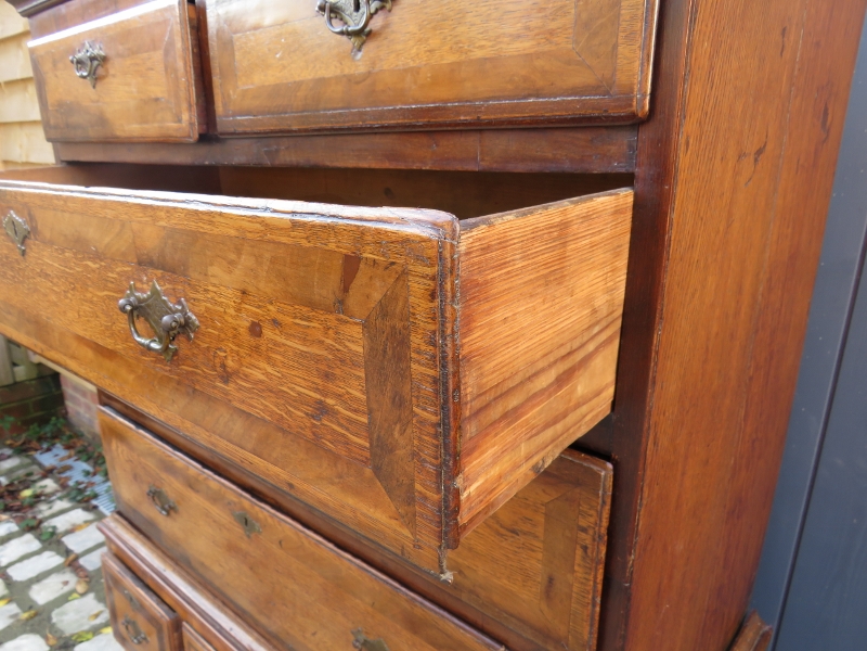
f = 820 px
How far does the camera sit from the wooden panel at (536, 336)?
52.0 centimeters.
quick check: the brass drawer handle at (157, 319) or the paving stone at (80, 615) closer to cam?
The brass drawer handle.
